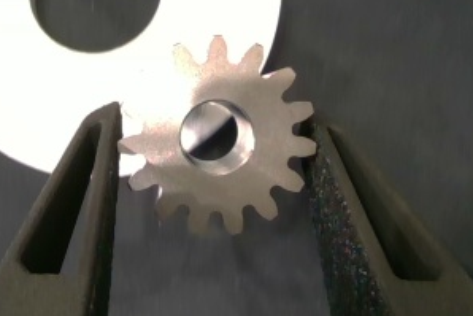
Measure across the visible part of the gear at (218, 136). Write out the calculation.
Physical size ≈ 3.6 cm
Edge pixels: (155, 100), (302, 185)
Size in pixels = sqrt((302 - 155)^2 + (185 - 100)^2) = 170 px
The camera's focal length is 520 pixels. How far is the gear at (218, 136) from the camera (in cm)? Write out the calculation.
Depth = focal length * physical size / size in pixels = 520 * 3.6 / 170 = 11.0 cm
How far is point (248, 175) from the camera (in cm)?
10.9
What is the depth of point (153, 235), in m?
0.196
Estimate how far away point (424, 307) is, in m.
0.072
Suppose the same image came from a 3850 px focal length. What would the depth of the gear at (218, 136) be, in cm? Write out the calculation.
Depth = focal length * physical size / size in pixels = 3850 * 3.6 / 170 = 81.5 cm
